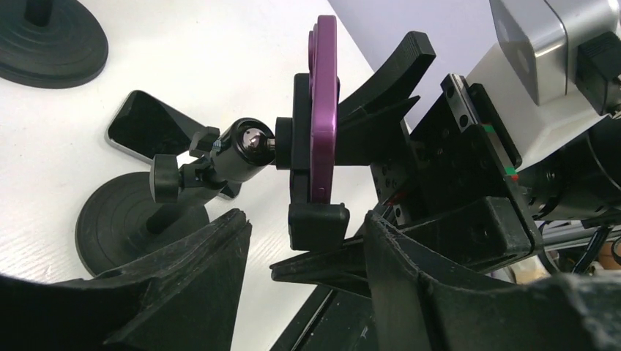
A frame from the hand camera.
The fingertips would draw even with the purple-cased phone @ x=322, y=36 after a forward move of 0.036 m.
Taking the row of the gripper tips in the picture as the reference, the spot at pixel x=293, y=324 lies below it.
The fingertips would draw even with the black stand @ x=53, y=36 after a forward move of 0.196 m.
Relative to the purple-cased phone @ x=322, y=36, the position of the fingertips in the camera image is lower.
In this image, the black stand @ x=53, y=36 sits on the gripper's left.
